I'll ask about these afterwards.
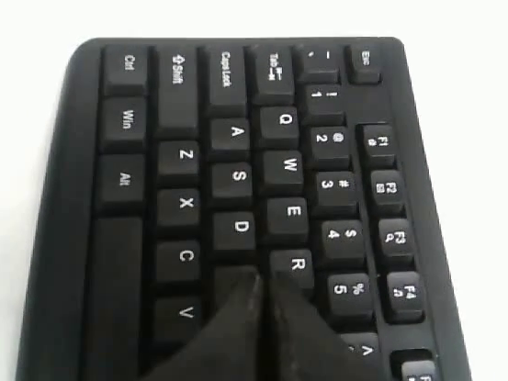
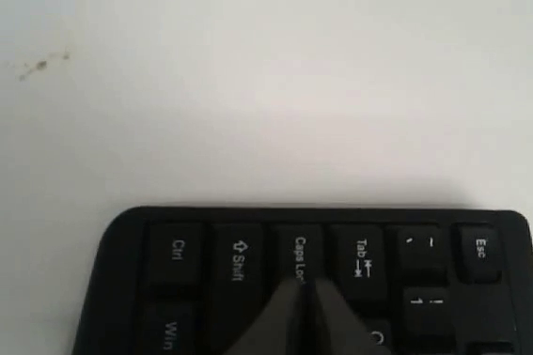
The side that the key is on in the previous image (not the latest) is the left.
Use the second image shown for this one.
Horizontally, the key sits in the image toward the right.
